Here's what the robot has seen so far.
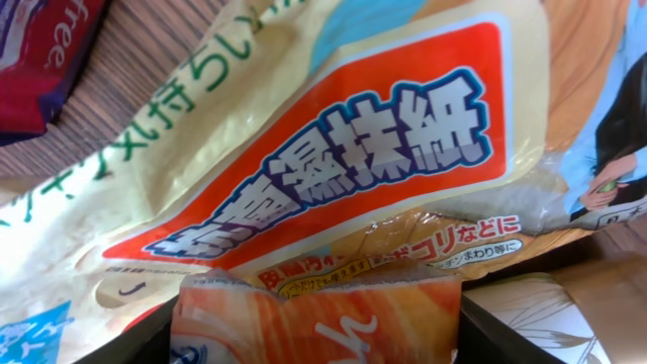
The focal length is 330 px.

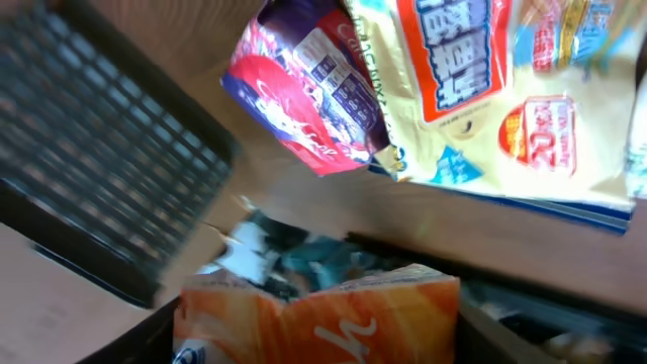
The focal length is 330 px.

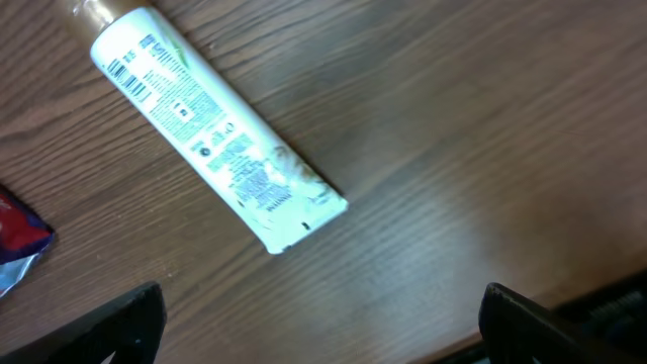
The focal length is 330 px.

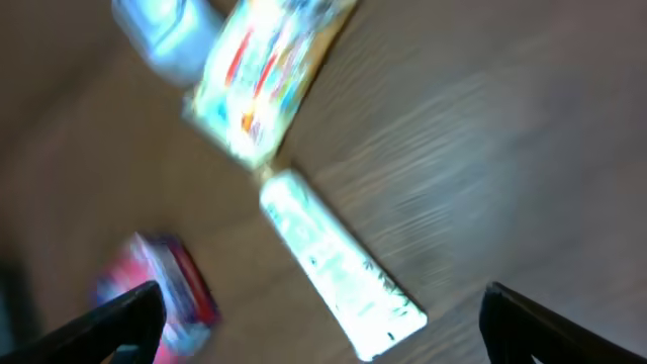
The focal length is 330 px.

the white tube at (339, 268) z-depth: 30.3 centimeters
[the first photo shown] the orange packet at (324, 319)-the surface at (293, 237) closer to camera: The orange packet at (324, 319)
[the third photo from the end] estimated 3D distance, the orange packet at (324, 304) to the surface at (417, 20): 11.8 centimeters
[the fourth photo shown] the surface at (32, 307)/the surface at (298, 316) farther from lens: The surface at (32, 307)
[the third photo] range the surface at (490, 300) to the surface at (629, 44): 27.1 centimeters
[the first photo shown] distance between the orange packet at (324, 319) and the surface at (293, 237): 2.8 centimeters
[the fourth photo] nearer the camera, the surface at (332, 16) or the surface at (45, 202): The surface at (332, 16)
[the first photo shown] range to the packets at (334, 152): 7.4 centimeters
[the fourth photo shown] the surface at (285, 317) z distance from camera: 35.3 centimeters
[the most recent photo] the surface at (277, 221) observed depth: 32.2 centimeters
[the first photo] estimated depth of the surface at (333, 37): 5.1 centimeters
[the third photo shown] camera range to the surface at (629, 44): 24.1 centimeters
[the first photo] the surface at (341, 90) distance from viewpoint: 6.1 centimeters
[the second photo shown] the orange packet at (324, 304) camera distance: 7.3 centimeters
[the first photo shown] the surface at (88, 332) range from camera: 8.5 centimeters
